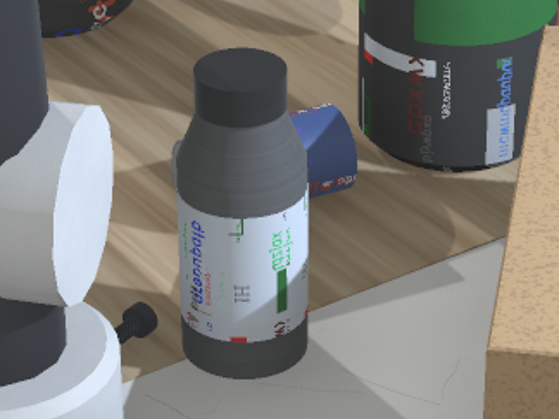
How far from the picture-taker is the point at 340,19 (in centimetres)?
103.0

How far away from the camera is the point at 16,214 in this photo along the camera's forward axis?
2.289 ft

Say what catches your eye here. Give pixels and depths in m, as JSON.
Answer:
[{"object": "bottle", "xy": [242, 219], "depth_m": 0.772}]

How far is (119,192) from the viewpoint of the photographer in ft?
2.981

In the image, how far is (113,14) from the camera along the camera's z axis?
1020mm
